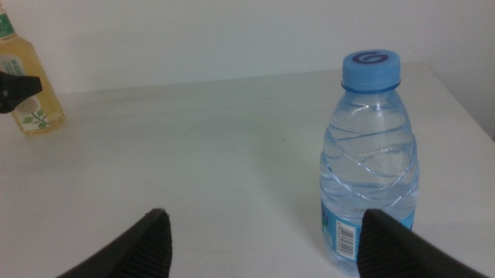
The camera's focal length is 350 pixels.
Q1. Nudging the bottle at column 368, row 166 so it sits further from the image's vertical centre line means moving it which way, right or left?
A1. Right

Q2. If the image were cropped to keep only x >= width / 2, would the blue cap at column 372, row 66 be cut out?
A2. No

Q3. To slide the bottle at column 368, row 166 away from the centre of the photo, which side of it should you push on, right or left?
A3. Left

